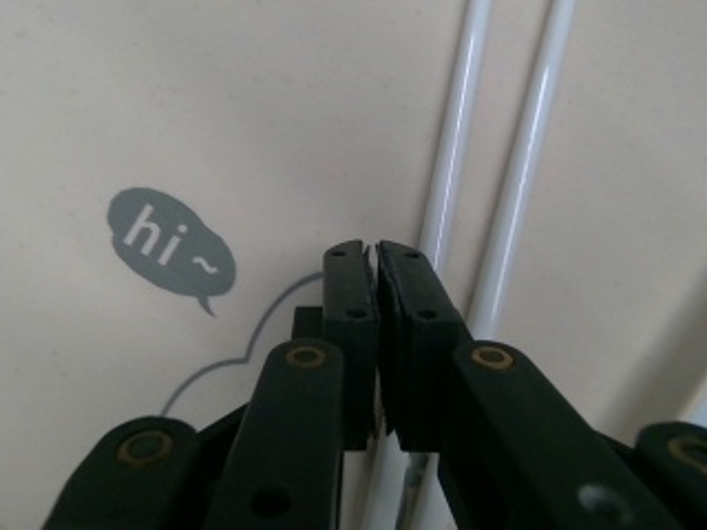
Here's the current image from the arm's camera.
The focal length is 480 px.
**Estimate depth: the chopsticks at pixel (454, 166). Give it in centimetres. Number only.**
11.5

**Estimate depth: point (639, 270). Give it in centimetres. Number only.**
12.2

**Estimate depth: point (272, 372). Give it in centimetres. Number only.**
6.7

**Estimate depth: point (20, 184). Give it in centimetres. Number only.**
10.1

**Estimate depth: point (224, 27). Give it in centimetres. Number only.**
10.9

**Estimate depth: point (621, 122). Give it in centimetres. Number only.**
12.3

